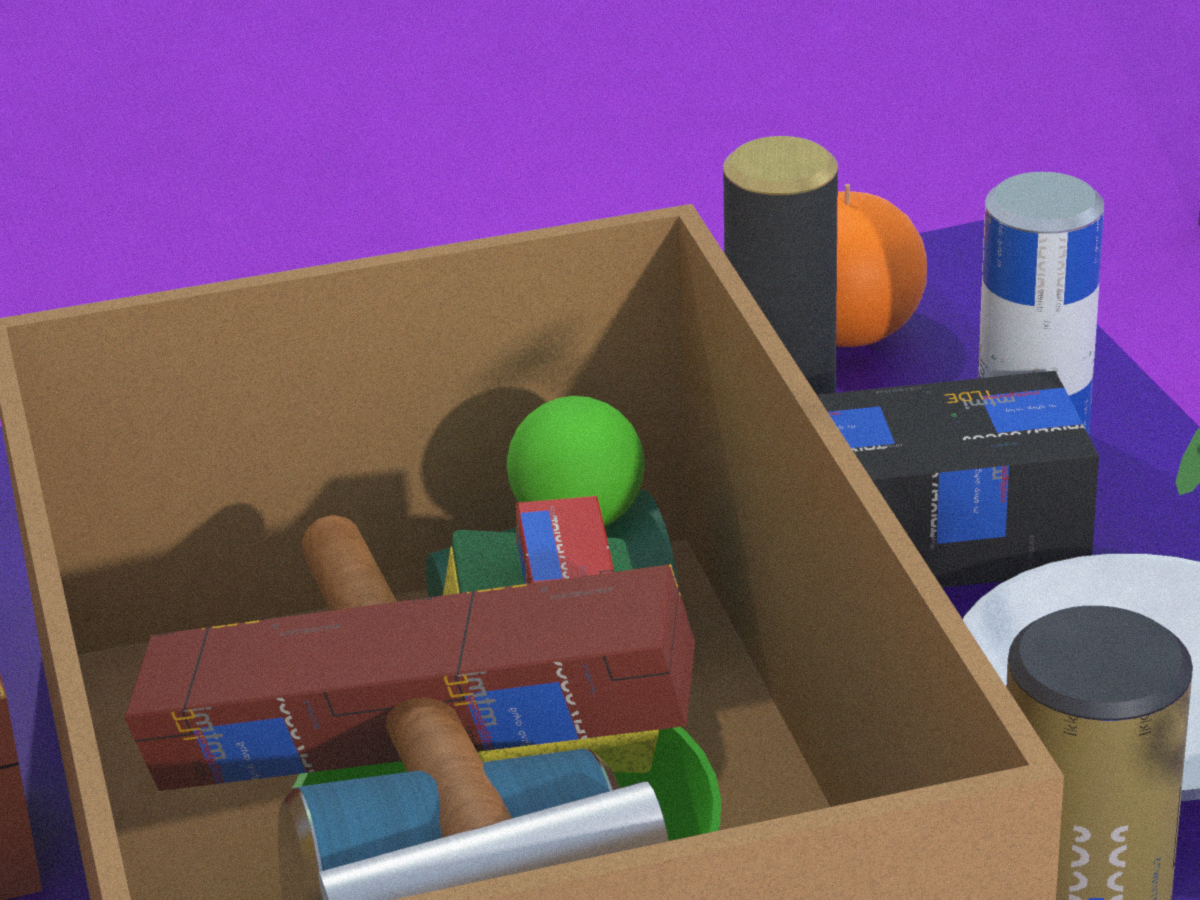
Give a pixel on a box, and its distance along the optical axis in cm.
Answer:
(978, 470), 127.7 cm

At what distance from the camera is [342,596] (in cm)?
113.2

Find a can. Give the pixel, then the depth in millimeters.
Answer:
(1109, 743), 1047 millimeters

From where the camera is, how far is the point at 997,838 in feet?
3.09

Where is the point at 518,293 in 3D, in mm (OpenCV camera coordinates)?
(-34, -66, 1250)

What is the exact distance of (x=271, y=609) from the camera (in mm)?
1301

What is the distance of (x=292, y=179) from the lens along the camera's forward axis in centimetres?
308.1

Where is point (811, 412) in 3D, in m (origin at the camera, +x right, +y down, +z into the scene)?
(0.080, -0.014, 1.119)

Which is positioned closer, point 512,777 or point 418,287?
point 512,777

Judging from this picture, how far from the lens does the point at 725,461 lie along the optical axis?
1.25 metres

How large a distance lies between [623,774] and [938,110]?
2.09 meters

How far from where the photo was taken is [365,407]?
125.9cm

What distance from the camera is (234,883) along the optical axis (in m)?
1.16

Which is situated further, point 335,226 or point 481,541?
point 335,226

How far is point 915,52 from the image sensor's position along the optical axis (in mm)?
3282

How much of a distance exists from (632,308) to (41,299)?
5.630 feet

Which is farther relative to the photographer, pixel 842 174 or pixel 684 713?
pixel 842 174

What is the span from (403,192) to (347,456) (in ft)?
5.91

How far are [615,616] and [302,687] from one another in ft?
0.38
